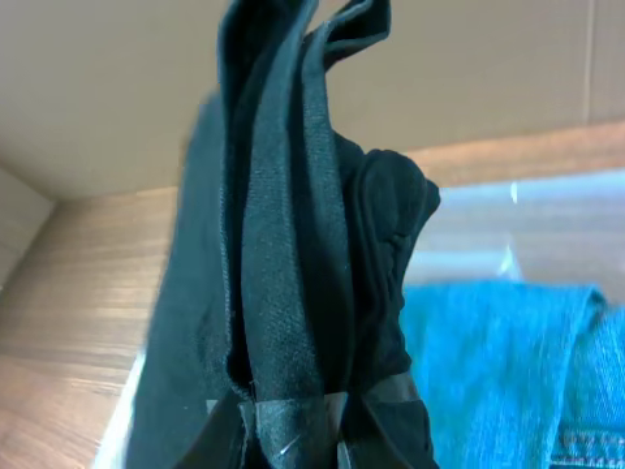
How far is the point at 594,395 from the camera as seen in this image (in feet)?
0.529

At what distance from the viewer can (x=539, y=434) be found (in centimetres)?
16.6

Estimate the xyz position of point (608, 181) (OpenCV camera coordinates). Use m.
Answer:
(0.114, -0.020, 0.165)

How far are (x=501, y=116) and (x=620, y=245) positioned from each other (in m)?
0.196

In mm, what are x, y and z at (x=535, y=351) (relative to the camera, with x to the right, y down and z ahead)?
(92, 48, 177)

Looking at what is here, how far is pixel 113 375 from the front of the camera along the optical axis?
44.3 cm

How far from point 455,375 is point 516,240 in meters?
0.069

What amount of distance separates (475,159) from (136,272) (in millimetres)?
414

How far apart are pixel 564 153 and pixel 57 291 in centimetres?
64.5

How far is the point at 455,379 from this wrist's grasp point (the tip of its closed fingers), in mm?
124

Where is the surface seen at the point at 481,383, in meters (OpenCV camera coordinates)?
(0.074, 0.065, 0.186)

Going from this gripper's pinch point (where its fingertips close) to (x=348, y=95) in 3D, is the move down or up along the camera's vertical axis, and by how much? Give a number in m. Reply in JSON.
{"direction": "up", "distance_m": 0.157}

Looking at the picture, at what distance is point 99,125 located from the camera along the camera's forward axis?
51.9 cm

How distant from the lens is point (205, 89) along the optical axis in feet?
1.351

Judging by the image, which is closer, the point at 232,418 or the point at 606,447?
the point at 232,418

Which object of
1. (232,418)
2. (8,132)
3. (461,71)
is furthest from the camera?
(8,132)

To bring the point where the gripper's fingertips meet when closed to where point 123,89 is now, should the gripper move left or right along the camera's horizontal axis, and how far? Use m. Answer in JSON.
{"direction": "left", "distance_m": 0.200}

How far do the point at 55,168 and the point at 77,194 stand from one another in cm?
7.6

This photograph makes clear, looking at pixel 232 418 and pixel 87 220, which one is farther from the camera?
pixel 87 220

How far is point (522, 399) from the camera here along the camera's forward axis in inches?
6.86

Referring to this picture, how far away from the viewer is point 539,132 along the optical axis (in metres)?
0.351

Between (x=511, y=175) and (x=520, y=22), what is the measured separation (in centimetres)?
11.4

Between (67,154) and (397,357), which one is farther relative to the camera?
(67,154)

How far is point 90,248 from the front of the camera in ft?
2.038

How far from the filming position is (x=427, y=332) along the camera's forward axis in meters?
0.208

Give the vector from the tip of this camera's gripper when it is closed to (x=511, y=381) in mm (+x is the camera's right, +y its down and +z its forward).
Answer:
(86, 27, 84)

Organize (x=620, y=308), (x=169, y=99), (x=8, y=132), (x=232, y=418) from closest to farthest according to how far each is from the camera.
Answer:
(x=232, y=418), (x=620, y=308), (x=169, y=99), (x=8, y=132)
